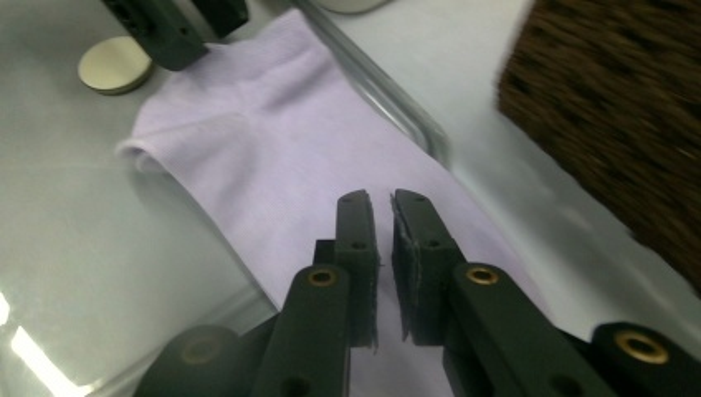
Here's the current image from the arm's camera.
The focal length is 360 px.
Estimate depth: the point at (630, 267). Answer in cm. 13.3 cm
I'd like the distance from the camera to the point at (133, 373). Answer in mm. 120 mm
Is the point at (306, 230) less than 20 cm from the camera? Yes
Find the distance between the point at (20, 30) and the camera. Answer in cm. 19.6 cm
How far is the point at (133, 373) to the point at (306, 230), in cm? 7.6 cm
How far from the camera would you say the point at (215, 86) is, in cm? 16.1 cm
